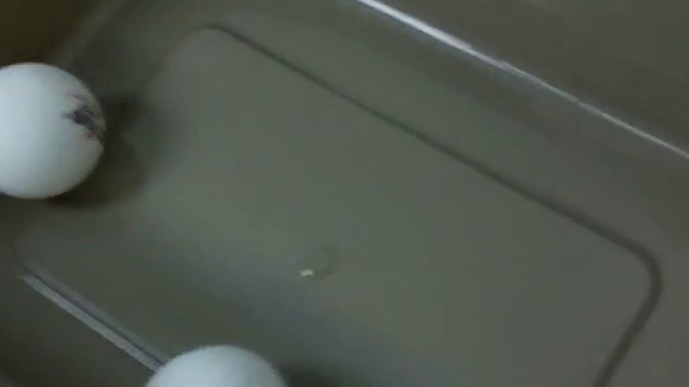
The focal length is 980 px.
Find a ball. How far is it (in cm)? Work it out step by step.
Pixel: (29, 124)
Edge pixels: (30, 64), (30, 198)
Size in pixels = 198 - 64 = 134 px
Actual size ≈ 3.9 cm
Distance from the camera = focal length × actual size / size in pixels = 980 × 3.9 / 134 = 28.5 cm
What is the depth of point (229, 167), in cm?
30.2
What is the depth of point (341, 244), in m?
0.286
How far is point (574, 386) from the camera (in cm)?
25.9
